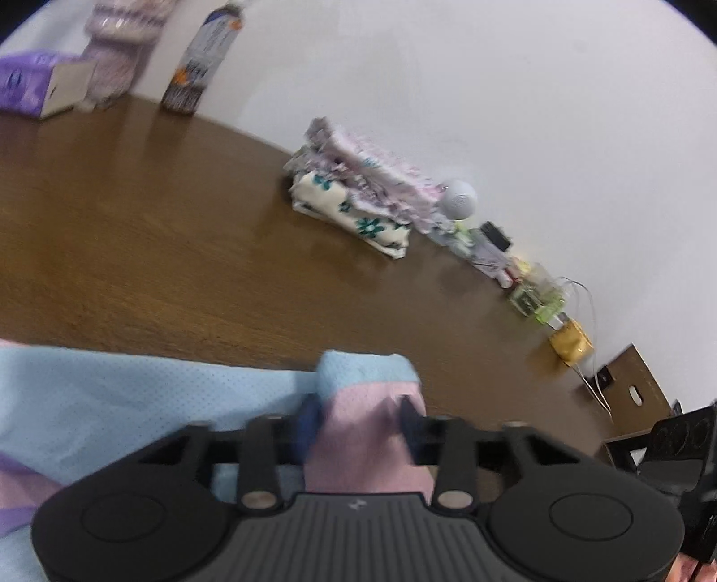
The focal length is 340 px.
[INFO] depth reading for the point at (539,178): 65.5 cm.
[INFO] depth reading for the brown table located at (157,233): 20.9 cm.
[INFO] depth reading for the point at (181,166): 29.1 cm.
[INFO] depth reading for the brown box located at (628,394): 100.9 cm.
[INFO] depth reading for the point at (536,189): 67.3 cm.
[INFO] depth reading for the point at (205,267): 21.9 cm.
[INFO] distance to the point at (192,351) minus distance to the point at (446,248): -49.0 cm.
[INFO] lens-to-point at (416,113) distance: 52.4 cm.
